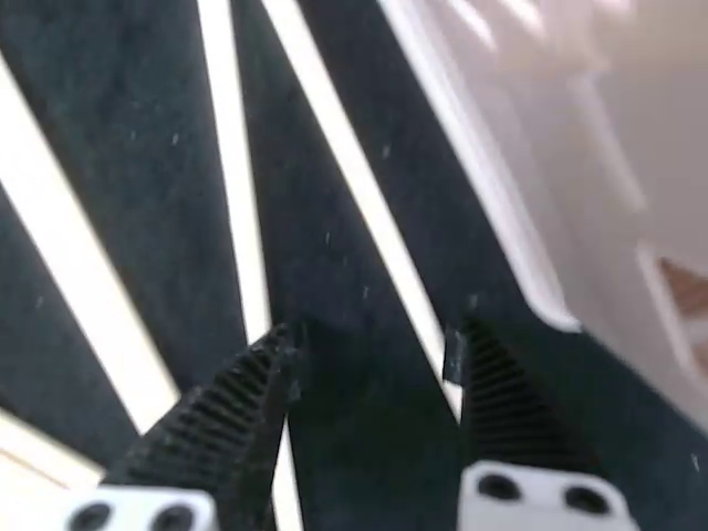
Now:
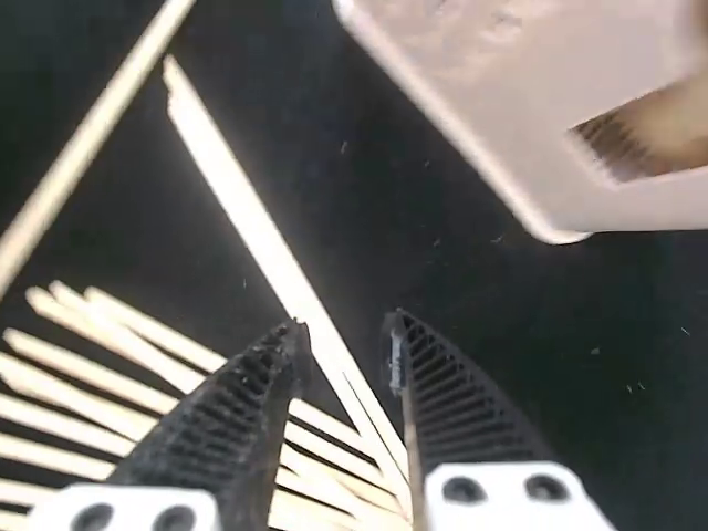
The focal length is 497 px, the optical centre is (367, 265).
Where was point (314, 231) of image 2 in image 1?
[165, 228]
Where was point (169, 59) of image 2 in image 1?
out of view
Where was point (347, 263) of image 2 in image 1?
[217, 289]
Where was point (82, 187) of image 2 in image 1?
out of view
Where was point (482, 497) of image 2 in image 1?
on the gripper
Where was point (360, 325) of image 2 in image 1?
hidden
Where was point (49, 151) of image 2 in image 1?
out of view
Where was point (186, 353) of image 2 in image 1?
out of view
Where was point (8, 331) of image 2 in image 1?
out of view
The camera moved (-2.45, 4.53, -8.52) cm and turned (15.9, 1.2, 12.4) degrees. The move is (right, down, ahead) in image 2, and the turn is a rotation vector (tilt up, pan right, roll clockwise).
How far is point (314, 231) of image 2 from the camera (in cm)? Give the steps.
Match in image 1: (165, 228)
Lens distortion: small
Corrected for the turn = (165, 228) rotated by (-15.9, -1.2, -12.4) degrees = (158, 414)
Shift in y = 414 − 231 = 183 px
Pixels from centre = 414 − 265 = 149 px
Depth = (focal length × move down − pixels from centre × move ahead) ÷ shift = (497 × 4.53 − 149 × (-8.52)) ÷ 183 = (2251.41 − (-1269.48)) ÷ 183 = 3520.89 ÷ 183 = 19.2 cm
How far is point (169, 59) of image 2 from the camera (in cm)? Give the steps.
Match in image 1: out of view, so can't triangulate
Depth by eye ≈ 18.4 cm
